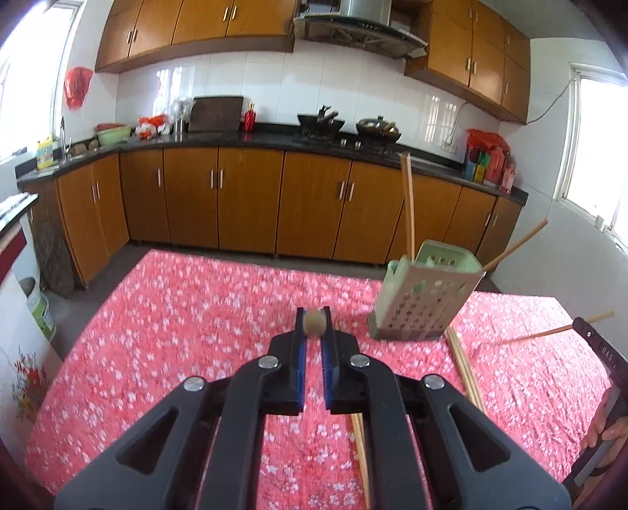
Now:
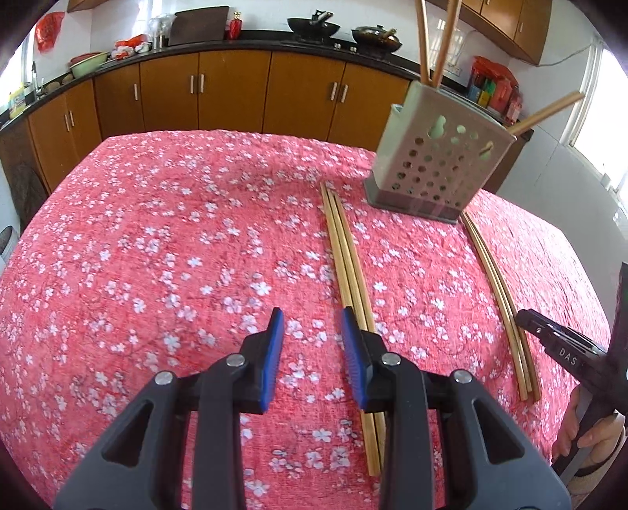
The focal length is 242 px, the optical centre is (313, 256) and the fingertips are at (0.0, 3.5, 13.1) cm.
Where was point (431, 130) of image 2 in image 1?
[415, 289]
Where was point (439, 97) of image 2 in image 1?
[420, 268]
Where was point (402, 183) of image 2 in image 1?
[396, 323]
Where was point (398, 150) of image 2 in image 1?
[392, 304]
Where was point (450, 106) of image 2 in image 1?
[429, 271]
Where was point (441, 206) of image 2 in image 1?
[426, 331]
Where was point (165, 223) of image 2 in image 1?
[226, 358]
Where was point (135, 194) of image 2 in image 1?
[194, 327]
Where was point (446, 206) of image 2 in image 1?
[430, 330]
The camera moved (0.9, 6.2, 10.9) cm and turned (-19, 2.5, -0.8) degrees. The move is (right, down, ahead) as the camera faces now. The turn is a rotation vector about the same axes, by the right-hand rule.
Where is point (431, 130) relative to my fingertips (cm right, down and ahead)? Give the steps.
In image 1: (415, 289)
Lens distortion: too large to triangulate
Estimated depth: about 17.8 cm
Right of the camera: about 10.7 cm
Down from the camera: about -11.4 cm
Offset = (right, down, depth) - fingertips = (10.7, -11.4, 17.8) - (0.0, 3.5, 13.1) = (10.7, -14.9, 4.7) cm
Between the fingers? no
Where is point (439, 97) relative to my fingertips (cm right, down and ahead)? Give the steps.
In image 1: (420, 268)
Lens distortion: too large to triangulate
Estimated depth: about 14.9 cm
Right of the camera: about 10.6 cm
Down from the camera: about -13.3 cm
Offset = (right, down, depth) - fingertips = (10.6, -13.3, 14.9) - (0.0, 3.5, 13.1) = (10.6, -16.8, 1.8) cm
Between the fingers? no
